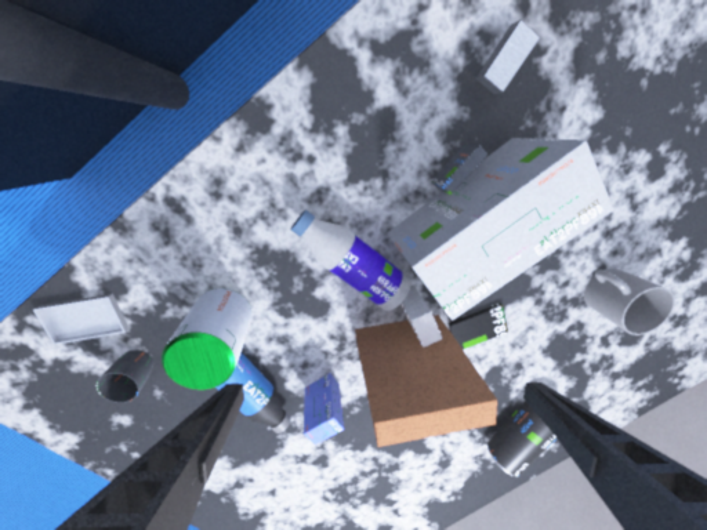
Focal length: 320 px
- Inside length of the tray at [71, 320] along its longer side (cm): 8.6
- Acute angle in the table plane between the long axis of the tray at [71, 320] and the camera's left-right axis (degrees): 8
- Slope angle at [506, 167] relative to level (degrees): 90
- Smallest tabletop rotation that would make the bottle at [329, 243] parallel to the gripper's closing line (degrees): 39
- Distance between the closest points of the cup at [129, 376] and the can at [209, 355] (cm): 8.5
